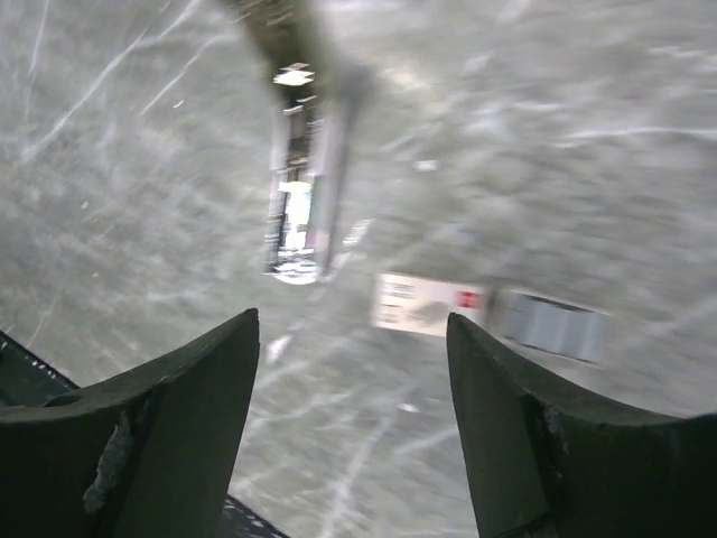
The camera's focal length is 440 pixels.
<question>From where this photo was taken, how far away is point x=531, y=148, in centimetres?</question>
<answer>I'd estimate 22.3 centimetres.</answer>
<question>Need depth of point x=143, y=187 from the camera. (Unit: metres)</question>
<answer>About 0.261 metres.</answer>
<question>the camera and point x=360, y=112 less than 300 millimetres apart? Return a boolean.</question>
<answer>true</answer>
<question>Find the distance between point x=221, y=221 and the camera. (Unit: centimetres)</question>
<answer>Maybe 25.8 centimetres.</answer>
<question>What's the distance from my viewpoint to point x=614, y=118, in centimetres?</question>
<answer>Roughly 21.4 centimetres from the viewpoint.</answer>
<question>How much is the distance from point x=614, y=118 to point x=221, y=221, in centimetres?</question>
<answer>About 21.6 centimetres.</answer>
